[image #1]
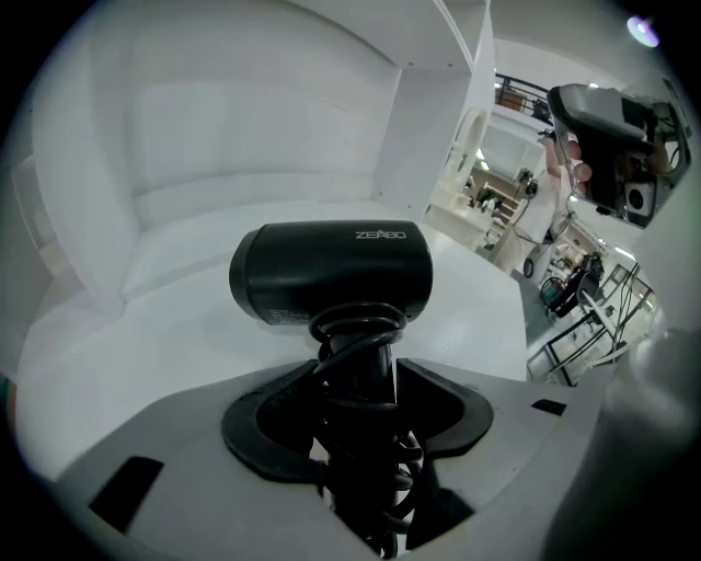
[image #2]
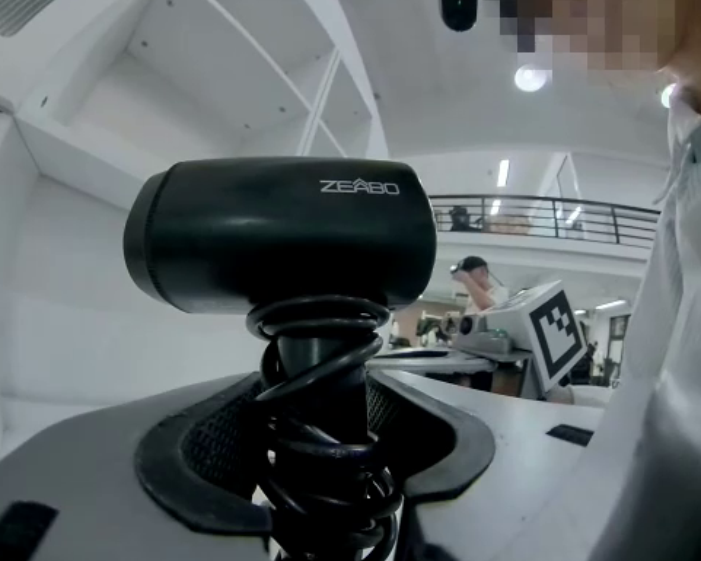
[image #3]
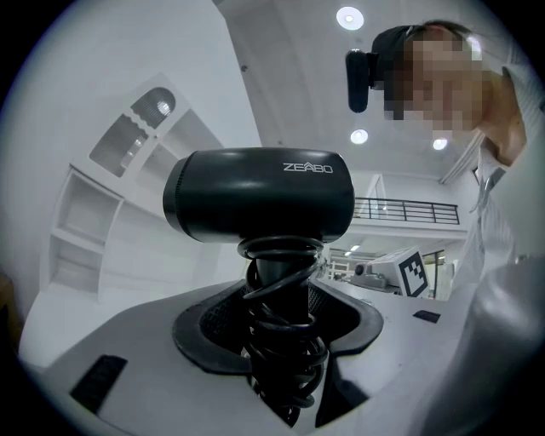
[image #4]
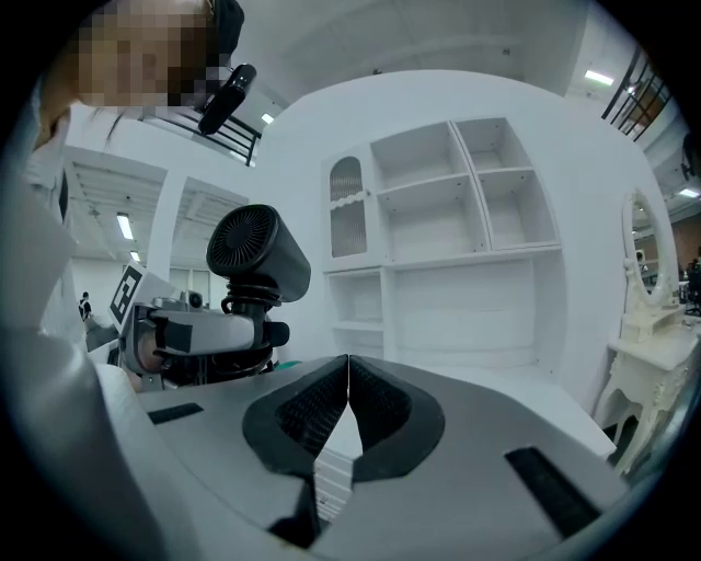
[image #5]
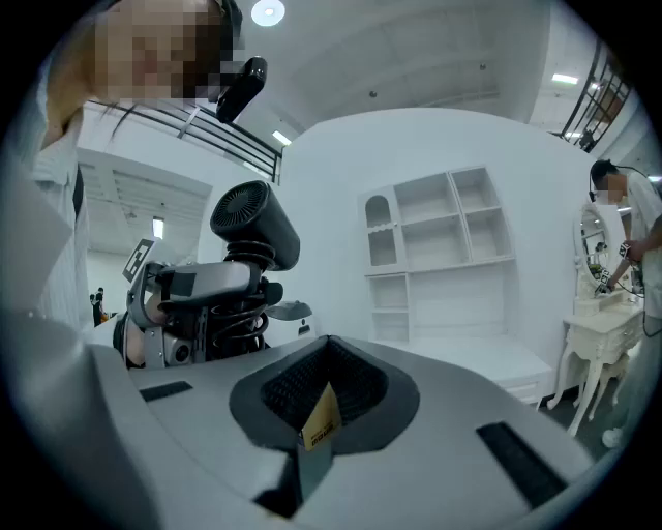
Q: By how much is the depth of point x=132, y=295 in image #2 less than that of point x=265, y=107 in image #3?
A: 2778 mm
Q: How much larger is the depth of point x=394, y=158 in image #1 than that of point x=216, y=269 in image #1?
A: 299 mm
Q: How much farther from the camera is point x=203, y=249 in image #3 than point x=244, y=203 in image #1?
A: 655 mm
